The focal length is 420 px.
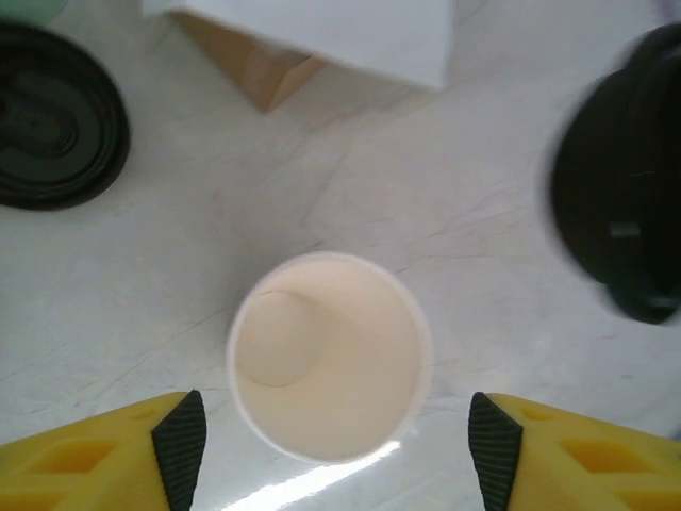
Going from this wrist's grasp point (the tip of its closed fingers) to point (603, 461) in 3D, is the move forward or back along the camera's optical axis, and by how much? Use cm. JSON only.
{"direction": "back", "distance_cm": 2.2}

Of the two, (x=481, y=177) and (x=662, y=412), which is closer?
(x=481, y=177)

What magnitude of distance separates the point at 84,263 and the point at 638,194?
258mm

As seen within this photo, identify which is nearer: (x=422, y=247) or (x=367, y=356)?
(x=367, y=356)

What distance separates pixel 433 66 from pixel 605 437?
0.259 m

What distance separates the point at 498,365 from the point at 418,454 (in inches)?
3.82

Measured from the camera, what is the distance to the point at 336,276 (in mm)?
210

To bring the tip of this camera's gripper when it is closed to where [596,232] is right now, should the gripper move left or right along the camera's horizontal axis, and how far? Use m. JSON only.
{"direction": "right", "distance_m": 0.068}

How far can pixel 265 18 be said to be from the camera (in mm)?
225

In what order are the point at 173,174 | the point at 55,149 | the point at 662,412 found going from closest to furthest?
the point at 55,149
the point at 173,174
the point at 662,412

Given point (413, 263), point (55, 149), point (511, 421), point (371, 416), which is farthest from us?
point (413, 263)

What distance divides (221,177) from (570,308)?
0.319 metres

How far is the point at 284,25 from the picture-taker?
0.753ft

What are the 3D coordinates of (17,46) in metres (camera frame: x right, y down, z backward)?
(-0.157, -0.104, -0.205)

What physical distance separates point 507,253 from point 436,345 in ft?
0.341

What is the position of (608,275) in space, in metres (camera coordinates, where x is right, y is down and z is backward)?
(0.075, 0.005, -0.113)

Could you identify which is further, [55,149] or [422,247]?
[422,247]

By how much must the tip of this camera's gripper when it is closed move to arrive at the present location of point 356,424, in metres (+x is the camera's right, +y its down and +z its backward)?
(0.010, 0.044, -0.104)

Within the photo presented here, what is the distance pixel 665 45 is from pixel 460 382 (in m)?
0.263

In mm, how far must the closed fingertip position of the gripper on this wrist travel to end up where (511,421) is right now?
36

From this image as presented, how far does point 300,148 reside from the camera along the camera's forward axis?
0.965ft

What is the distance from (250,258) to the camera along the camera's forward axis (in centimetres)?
27.4

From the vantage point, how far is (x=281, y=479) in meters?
0.265

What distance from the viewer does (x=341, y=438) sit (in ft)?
0.616

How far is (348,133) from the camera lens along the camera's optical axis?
310mm

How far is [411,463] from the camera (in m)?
0.299

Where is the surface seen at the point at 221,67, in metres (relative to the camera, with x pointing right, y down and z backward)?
(-0.074, -0.124, -0.273)
